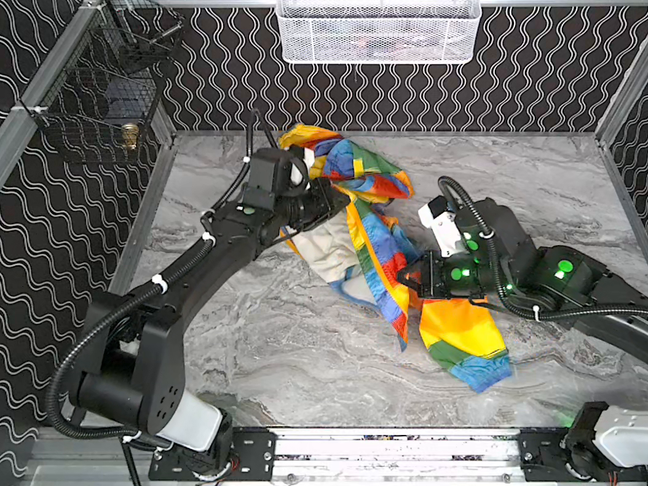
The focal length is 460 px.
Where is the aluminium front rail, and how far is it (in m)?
(342, 461), 0.762 m
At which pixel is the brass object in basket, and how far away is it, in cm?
(130, 129), 82.4 cm
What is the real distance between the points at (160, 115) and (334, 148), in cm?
47.9
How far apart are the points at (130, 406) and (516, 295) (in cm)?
41.5
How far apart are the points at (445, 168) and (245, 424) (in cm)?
71.2
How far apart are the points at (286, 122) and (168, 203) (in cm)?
36.8
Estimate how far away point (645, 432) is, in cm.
57.4
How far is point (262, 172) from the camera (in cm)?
67.2
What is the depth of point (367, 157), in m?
1.039
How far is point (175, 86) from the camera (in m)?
1.149
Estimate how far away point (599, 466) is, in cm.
65.5
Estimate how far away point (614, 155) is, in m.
1.236
